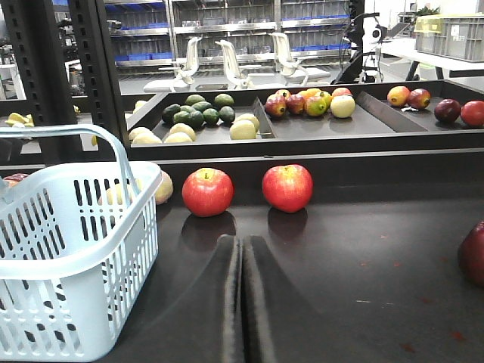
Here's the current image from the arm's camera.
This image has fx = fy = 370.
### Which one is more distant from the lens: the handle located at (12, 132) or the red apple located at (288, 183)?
Looks like the red apple.

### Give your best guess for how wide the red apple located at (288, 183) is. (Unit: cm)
9.4 centimeters or so.

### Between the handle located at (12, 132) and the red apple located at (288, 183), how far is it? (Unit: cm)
It's about 43.6 centimeters.

